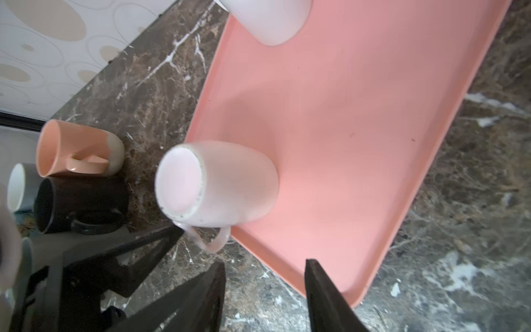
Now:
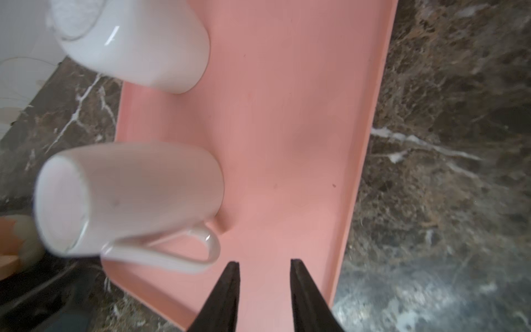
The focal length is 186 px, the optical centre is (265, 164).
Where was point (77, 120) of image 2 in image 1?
[170, 61]
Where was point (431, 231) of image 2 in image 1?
[509, 194]
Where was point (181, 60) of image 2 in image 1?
[291, 10]
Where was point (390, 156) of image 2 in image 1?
[479, 120]
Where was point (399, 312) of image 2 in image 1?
[457, 263]
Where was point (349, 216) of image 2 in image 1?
[427, 164]
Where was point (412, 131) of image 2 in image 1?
[510, 99]
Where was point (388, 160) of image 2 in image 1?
[476, 123]
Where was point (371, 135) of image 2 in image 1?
[463, 101]
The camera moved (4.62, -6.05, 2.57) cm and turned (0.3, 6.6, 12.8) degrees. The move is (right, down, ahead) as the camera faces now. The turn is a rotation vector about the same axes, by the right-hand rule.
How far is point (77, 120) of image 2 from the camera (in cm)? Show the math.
In image 1: (170, 61)
Lens distortion: small, but non-square pixels can throw off triangulation
Depth ≈ 27.9 cm
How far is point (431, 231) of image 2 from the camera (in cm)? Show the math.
In image 1: (509, 194)
Lens distortion: small
With the camera's turn undone = (509, 194) rotated by (-0.3, -6.6, -12.8) degrees = (459, 145)
Disparity in y = 145 - 231 = -86 px
Pixels from centre = 145 - 164 = -19 px
Depth = (focal length * move down - pixels from centre * move ahead) / disparity = (186 * (-6.05) - (-19) * 2.57) / (-86) = (-1125.3 - (-48.83)) / (-86) = -1076.47 / (-86) = 12.5 cm
